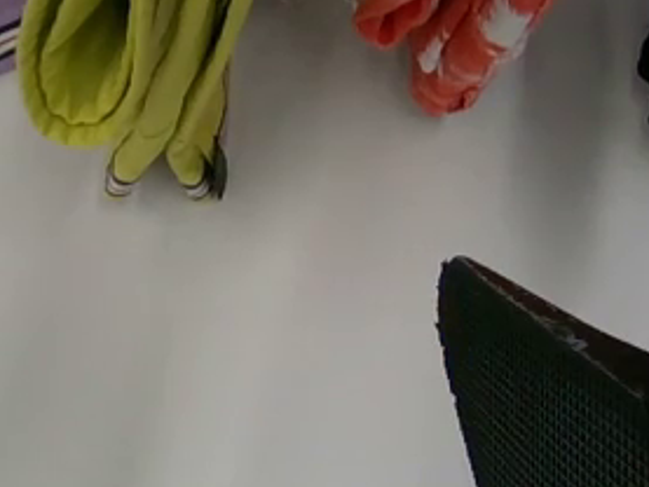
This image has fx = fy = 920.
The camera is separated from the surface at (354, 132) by 51.4 centimeters.
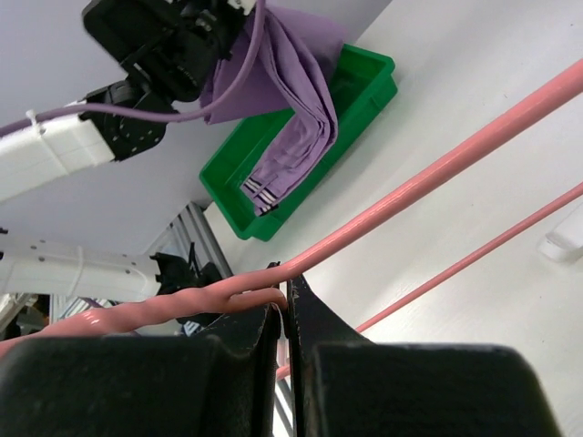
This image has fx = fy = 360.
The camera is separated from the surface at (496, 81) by 48.7 centimeters.
